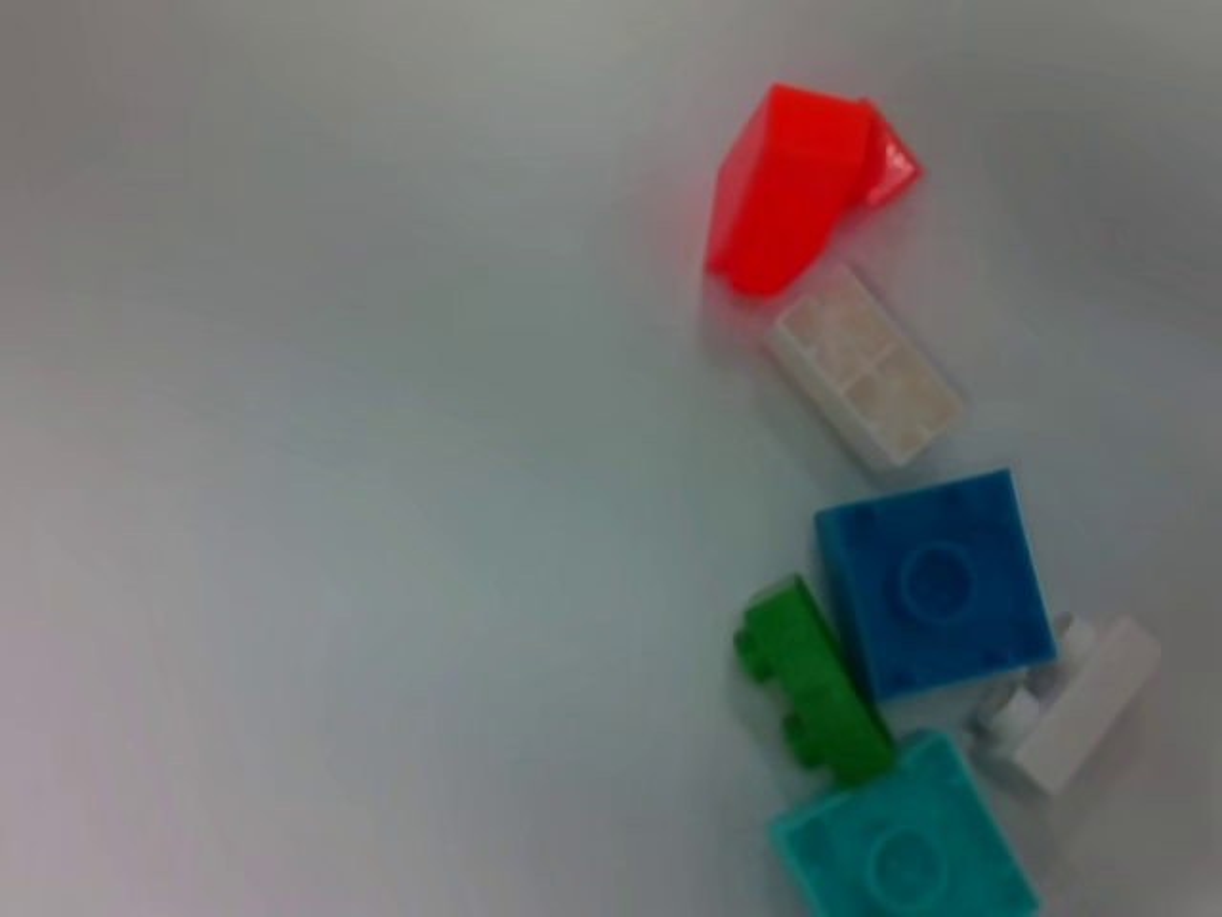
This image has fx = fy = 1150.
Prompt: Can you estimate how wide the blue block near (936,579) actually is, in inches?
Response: I'd estimate 1.3 inches.

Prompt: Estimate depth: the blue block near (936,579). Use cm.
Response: I'd estimate 18.6 centimeters.

